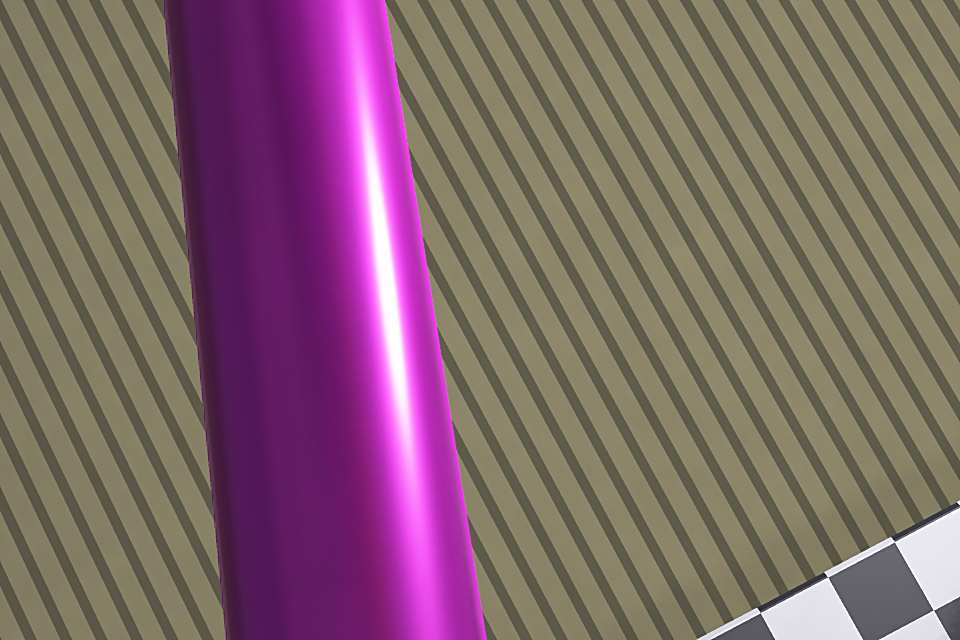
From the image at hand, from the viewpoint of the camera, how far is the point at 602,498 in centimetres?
174.8

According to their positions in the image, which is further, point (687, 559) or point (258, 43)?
point (687, 559)

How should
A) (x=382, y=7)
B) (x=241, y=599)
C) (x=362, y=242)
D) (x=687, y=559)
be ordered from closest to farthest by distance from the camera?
(x=241, y=599), (x=362, y=242), (x=382, y=7), (x=687, y=559)

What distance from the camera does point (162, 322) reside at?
1.786 metres

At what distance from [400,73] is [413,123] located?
4.6cm

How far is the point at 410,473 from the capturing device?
0.422 metres

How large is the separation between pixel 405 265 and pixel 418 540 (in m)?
0.064

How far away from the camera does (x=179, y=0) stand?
1.593 feet

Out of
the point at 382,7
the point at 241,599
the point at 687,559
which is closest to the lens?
the point at 241,599

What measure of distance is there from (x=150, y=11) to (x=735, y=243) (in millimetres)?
528

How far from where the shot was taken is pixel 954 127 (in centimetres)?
182.6

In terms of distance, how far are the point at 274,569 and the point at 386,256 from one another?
2.84 inches

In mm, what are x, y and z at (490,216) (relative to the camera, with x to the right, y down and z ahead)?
(9, -85, 1808)

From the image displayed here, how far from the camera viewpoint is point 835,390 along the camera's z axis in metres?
1.770

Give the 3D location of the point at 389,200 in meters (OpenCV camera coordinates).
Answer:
(-0.019, -0.025, 0.457)

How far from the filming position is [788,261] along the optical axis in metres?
1.797

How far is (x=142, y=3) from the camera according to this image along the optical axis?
185.6 centimetres

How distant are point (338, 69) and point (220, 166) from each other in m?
0.033

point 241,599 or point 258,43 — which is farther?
point 258,43

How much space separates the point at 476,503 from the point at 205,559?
0.717ft

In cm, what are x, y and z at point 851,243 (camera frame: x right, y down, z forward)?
(30.4, -6.3, 180.1)

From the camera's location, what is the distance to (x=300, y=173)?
450mm
